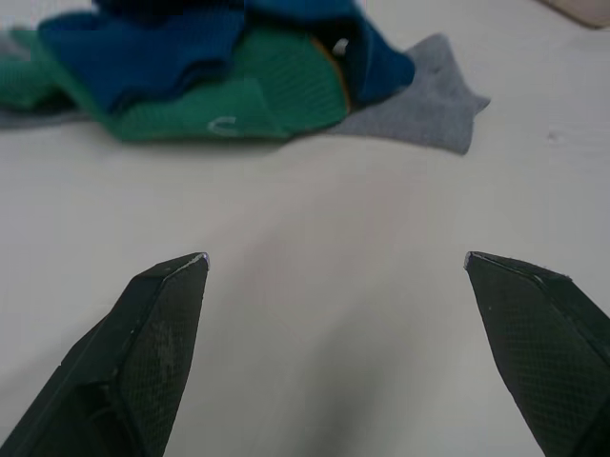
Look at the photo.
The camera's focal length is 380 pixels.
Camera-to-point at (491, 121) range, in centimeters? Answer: Approx. 26.9 cm
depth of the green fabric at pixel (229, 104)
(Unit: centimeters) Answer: Approx. 17.7 cm
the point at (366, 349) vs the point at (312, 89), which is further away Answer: The point at (312, 89)
